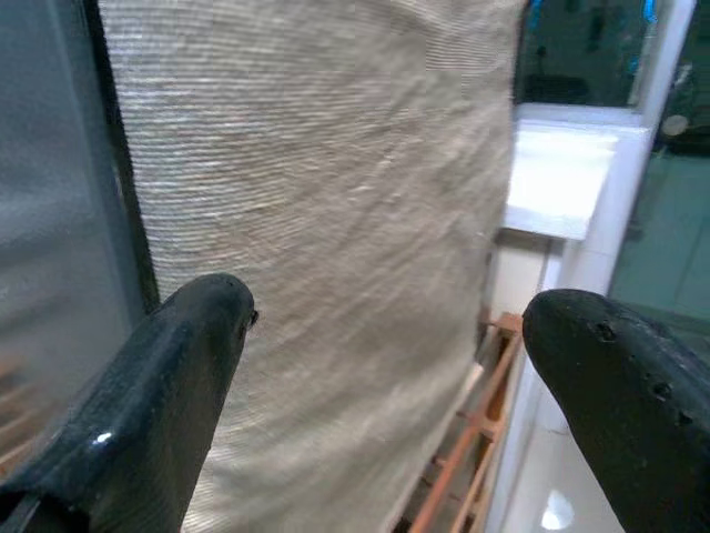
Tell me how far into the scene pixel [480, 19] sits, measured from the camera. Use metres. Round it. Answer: 0.27
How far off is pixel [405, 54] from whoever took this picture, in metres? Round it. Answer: 0.20
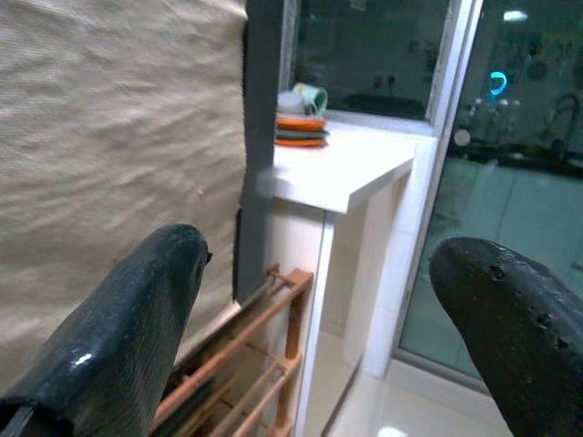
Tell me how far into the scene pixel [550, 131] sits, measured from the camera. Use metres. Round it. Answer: 1.00
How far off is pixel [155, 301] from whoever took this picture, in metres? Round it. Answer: 0.07
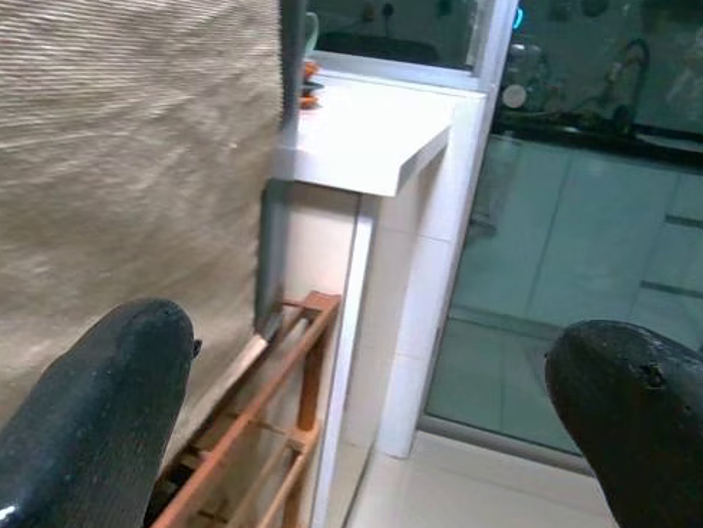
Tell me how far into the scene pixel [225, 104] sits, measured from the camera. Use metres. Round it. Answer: 0.33
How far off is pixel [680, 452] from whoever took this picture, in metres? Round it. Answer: 0.07
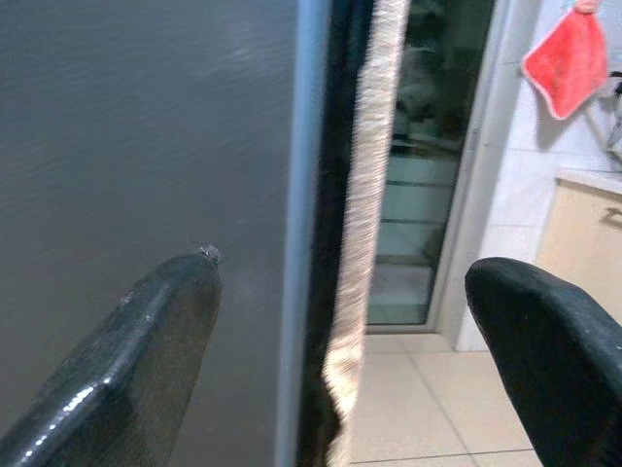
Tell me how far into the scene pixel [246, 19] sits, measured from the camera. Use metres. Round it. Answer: 0.15
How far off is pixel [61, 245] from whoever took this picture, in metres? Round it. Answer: 0.16
